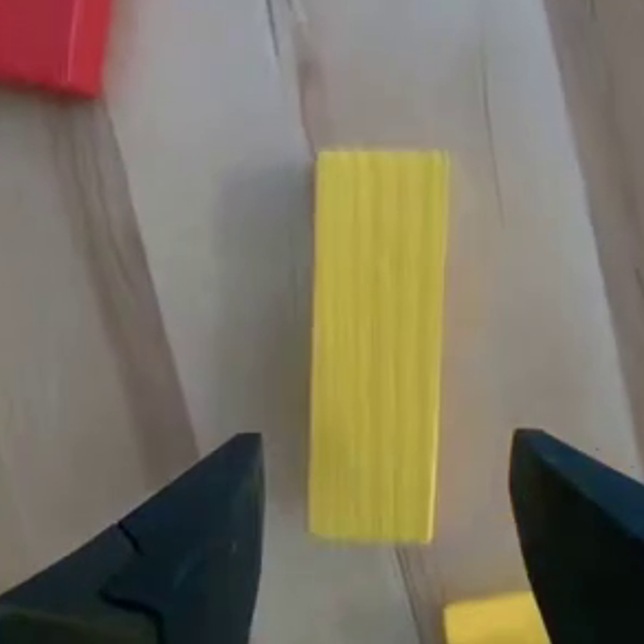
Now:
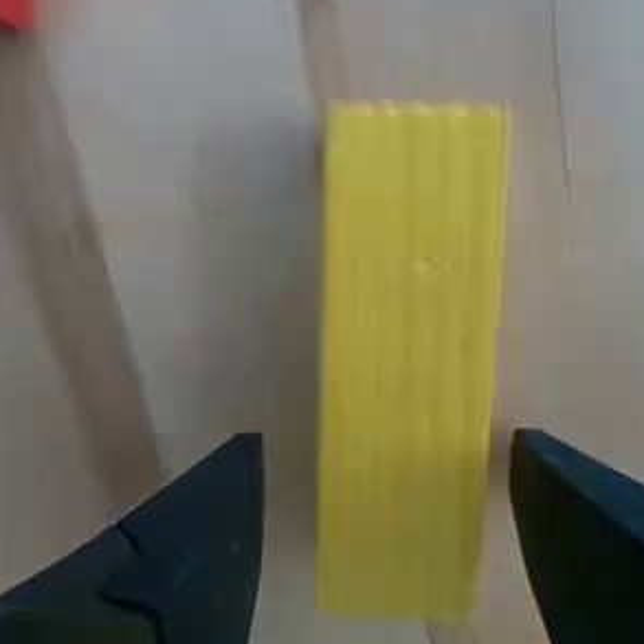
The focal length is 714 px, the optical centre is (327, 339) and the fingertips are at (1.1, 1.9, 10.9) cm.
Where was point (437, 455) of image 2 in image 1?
[402, 417]
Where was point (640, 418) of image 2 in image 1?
[562, 389]
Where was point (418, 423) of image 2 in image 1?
[387, 394]
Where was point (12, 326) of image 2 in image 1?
[77, 323]
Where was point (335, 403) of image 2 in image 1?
[321, 385]
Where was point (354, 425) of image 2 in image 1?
[337, 403]
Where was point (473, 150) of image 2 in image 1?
[423, 188]
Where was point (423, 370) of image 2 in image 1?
[388, 357]
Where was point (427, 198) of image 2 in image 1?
[389, 226]
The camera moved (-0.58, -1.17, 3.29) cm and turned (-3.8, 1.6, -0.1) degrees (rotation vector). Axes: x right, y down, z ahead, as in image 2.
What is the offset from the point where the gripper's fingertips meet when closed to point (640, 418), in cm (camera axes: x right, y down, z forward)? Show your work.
In image 1: (562, 389)
Lens distortion: small
Without the rotation = (562, 389) rotated by (3.8, -1.6, 0.1) degrees = (540, 342)
Shift in x = 540 - 640 = -100 px
Pixels from centre = 540 - 327 = 213 px
Depth = (focal length * move right - pixels from centre * move ahead) / shift = (714 * (-0.58) - 213 * 3.29) / (-100) = (-414.12 - 700.77) / (-100) = -1114.89 / (-100) = 11.1 cm
Right of the camera = (x - centre x) * depth / focal length = (640 - 327) * 11.1 / 714 = 4.9 cm
Down from the camera = (y - centre y) * depth / focal length = (418 - 339) * 11.1 / 714 = 1.2 cm
From the fingertips = (right, down, depth) - fingertips = (4.9, 1.2, 11.1) - (1.1, 1.9, 10.9) = (3.8, -0.7, 0.2) cm
Between the fingers? maybe
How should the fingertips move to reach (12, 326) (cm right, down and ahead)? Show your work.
In image 1: (77, 323)
Lens distortion: small
Without the rotation = (77, 323) rotated by (3.8, -1.6, 0.1) degrees = (53, 275)
Shift in y = 275 - 326 = -51 px
Pixels from centre = 275 - 339 = -64 px
Depth = (focal length * move down - pixels from centre * move ahead) / shift = (714 * (-1.17) - (-64) * 3.29) / (-51) = (-835.38 - (-210.56)) / (-51) = -624.82 / (-51) = 12.3 cm
Right of the camera = (x - centre x) * depth / focal length = (12 - 327) * 12.3 / 714 = -5.4 cm
Down from the camera = (y - centre y) * depth / focal length = (326 - 339) * 12.3 / 714 = -0.2 cm
From the fingertips = (right, down, depth) - fingertips = (-5.4, -0.2, 12.3) - (1.1, 1.9, 10.9) = (-6.5, -2.1, 1.4) cm
Between the fingers? no
